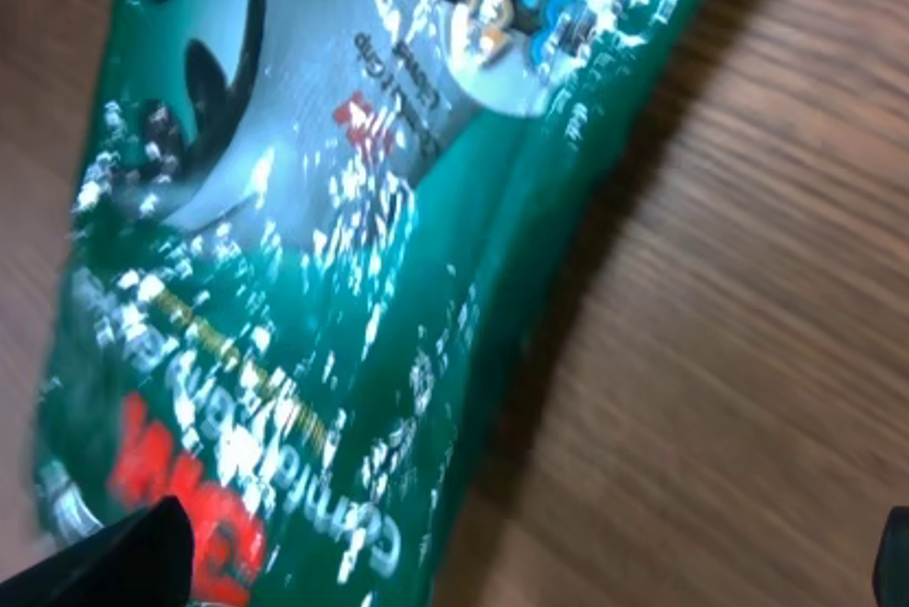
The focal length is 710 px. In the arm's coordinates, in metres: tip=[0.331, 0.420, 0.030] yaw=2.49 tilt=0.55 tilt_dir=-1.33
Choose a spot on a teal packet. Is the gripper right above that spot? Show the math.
Teal packet: pixel (388, 49)
Spot straight below the gripper: (627, 451)
Offset right in the image ≈ -0.037 m
Offset up in the image ≈ 0.071 m
Image right, in the arm's axes = (cos(yaw), sin(yaw)) = (cos(2.49), sin(2.49)) = (-0.795, 0.606)
Image up, in the arm's axes = (-sin(yaw), cos(yaw)) = (-0.606, -0.795)
Move = offset right × image right + offset up × image up = -0.037 × (-0.795, 0.606) + 0.071 × (-0.606, -0.795) = (-0.014, -0.079) m
Goal = tip + move = (0.331, 0.420) + (-0.014, -0.079) = (0.317, 0.341) m
Distance to move = √((-0.014)² + (-0.079)²) = 0.080 m
Lined up (within 0.02 m)? 0.080 ≥ 0.02, so no
